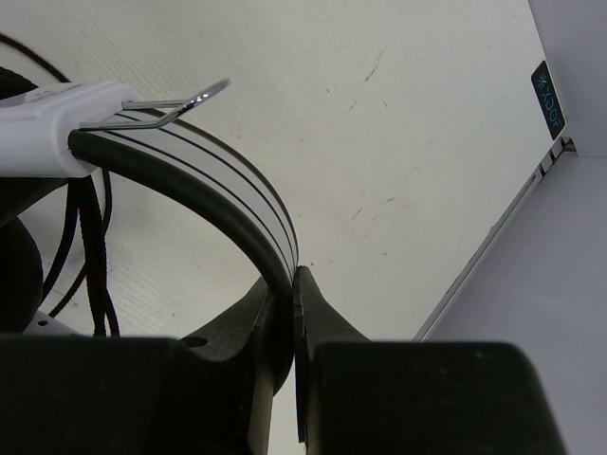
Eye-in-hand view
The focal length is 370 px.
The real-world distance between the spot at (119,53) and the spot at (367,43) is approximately 21 centimeters.
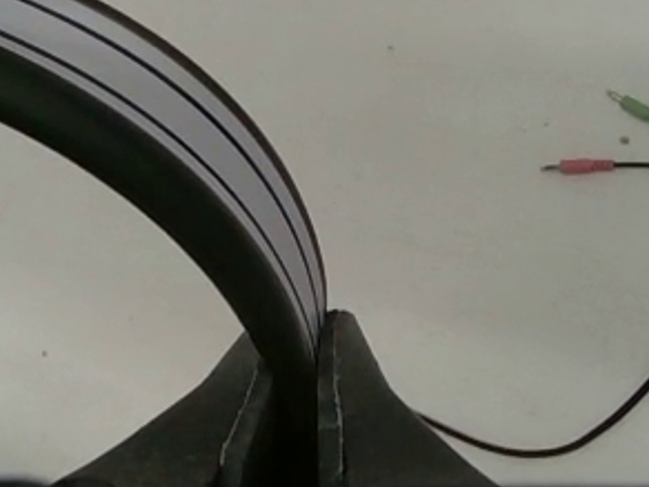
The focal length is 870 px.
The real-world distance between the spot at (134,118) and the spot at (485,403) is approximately 48 centimeters.
